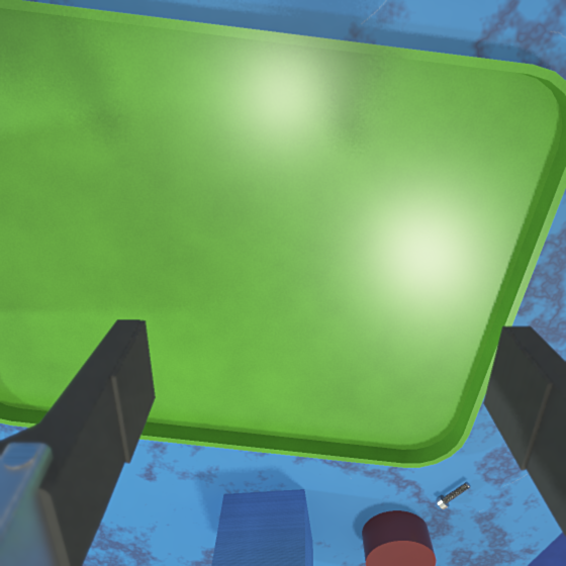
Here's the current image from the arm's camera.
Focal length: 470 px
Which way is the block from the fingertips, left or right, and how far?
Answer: Looks like 22 mm left.
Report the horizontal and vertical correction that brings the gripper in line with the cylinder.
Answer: Go 59 mm right and 195 mm down.
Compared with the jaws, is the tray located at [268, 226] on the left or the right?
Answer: That's left.
